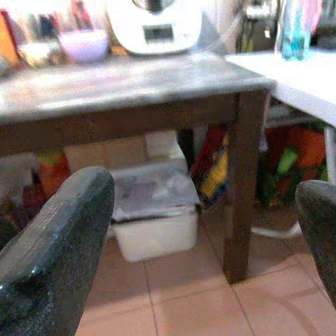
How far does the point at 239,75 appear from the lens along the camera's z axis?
61.1 cm

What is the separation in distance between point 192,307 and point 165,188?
0.403 meters

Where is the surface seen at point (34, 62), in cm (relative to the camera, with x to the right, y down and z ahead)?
(-37.9, -30.3, 83.8)

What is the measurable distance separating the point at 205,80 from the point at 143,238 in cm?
62.3

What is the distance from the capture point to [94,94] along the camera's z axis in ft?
1.858

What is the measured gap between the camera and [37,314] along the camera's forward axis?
0.059 m

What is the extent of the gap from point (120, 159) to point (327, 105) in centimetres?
80.9

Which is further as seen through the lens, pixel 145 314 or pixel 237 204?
pixel 145 314

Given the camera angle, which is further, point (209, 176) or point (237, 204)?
point (209, 176)

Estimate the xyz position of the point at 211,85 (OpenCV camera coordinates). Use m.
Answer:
(0.088, -0.164, 0.562)

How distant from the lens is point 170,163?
1139 millimetres

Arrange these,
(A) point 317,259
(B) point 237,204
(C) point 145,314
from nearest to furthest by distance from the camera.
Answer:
(A) point 317,259, (B) point 237,204, (C) point 145,314

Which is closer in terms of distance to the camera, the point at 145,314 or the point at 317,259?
the point at 317,259

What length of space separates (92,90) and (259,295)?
80.1 centimetres

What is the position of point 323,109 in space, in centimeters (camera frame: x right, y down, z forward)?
(26.6, -10.0, 46.9)

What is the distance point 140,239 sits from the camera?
3.333ft

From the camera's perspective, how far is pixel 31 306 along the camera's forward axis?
2.28 inches

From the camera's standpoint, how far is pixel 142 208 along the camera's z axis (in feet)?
3.116

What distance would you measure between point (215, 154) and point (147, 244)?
0.420 m

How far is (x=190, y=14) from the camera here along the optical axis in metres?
0.877

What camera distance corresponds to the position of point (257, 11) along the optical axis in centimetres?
91.7

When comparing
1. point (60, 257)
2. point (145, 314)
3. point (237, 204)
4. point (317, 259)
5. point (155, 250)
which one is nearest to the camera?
point (60, 257)

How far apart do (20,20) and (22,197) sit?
0.668m
